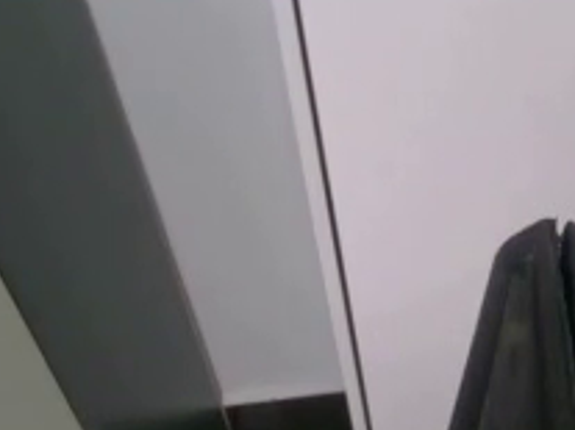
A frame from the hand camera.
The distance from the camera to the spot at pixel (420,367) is 25 inches.
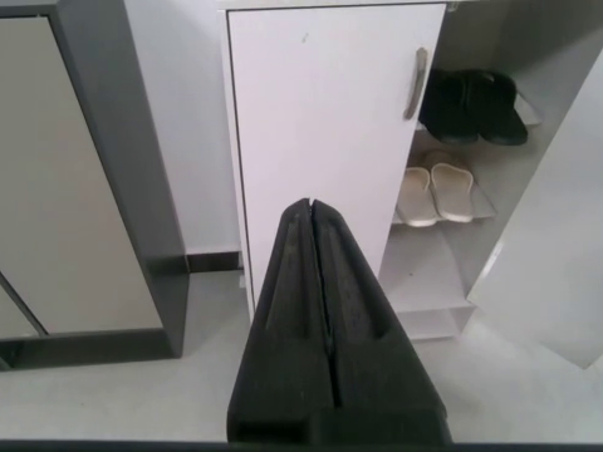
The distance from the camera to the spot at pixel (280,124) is 22 inches.
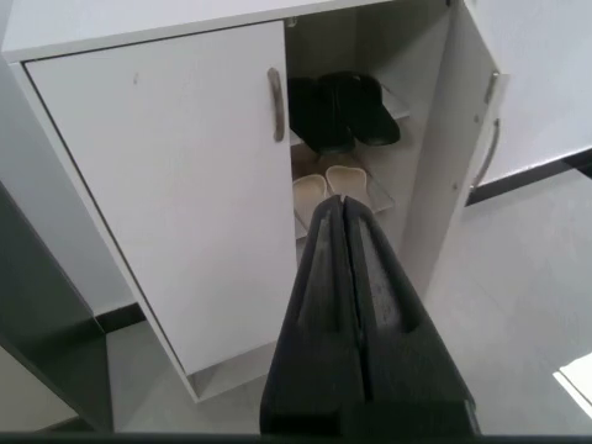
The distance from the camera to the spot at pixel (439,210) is 27 inches.
